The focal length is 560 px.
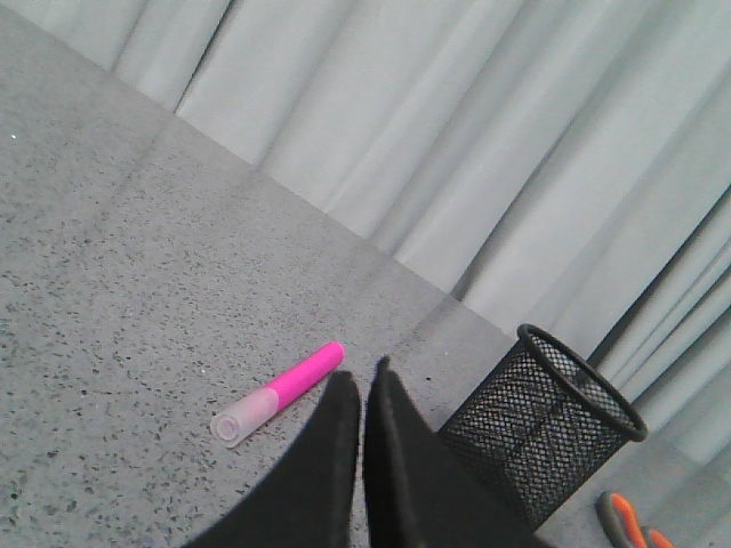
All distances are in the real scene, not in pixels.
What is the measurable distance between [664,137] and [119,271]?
0.624 metres

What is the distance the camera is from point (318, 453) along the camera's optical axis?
80 millimetres

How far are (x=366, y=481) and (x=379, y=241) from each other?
0.609 metres

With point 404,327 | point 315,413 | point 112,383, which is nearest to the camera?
point 315,413

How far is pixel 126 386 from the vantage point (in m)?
0.238

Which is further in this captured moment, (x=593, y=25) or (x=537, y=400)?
(x=593, y=25)

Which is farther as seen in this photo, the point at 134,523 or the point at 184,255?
the point at 184,255

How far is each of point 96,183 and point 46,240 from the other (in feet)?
0.307

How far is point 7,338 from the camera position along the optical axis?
0.220 m

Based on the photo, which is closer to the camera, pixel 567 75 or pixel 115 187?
pixel 115 187

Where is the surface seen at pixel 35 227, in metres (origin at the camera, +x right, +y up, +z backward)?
(-0.168, 0.012, -0.289)

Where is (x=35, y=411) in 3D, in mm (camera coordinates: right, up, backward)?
(-117, -57, -201)

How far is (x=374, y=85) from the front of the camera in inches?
25.66

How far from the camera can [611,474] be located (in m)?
0.547

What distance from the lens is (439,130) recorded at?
0.654 metres

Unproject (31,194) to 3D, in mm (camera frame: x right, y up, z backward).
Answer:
(-184, 31, -312)

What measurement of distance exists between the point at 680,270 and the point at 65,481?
784mm

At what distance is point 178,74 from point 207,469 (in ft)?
1.584

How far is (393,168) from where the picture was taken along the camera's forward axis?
0.658m

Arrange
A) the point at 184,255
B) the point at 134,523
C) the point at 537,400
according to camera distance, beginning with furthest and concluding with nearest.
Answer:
1. the point at 184,255
2. the point at 537,400
3. the point at 134,523

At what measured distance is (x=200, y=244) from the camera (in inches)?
15.31

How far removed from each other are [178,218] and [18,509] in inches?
10.13

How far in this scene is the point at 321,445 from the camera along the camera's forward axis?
0.082m
